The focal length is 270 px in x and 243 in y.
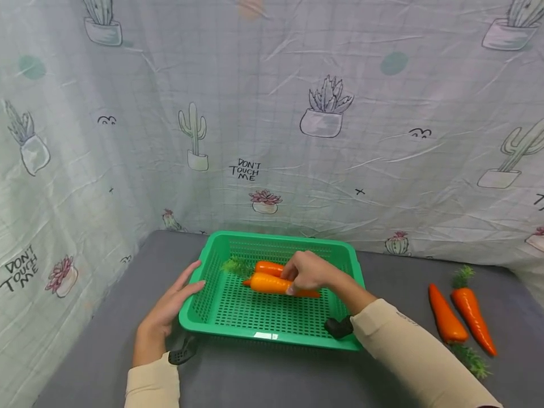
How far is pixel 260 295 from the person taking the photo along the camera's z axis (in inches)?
24.59

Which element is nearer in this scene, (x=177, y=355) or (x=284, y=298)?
(x=177, y=355)

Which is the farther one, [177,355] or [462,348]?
[462,348]

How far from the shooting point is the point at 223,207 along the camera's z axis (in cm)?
69.7

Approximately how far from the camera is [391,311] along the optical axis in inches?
15.94

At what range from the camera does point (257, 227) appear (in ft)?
2.43

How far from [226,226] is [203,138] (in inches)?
11.87

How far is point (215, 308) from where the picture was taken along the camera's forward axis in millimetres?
588

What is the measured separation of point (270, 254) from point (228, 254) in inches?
4.22

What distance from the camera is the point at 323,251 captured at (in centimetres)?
64.6

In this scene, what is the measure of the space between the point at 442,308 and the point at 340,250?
0.25 meters

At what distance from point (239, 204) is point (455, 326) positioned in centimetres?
54.7

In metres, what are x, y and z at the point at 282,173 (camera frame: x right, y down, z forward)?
(0.024, -0.075, 0.603)

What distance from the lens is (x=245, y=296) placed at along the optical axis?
621 mm

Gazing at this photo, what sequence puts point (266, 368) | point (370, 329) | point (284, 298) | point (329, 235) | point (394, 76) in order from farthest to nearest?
point (329, 235) → point (284, 298) → point (266, 368) → point (394, 76) → point (370, 329)

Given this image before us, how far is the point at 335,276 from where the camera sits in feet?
1.55

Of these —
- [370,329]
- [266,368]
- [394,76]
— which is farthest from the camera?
[266,368]

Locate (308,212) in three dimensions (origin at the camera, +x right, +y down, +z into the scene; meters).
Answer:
(0.091, 0.024, 0.680)

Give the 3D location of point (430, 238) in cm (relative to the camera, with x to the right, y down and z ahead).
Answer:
(39.5, 9.4, 68.7)

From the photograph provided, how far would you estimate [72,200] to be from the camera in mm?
502

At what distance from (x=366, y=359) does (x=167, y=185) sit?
0.62 metres

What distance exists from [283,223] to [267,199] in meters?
0.10

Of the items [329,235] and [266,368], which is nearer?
[266,368]
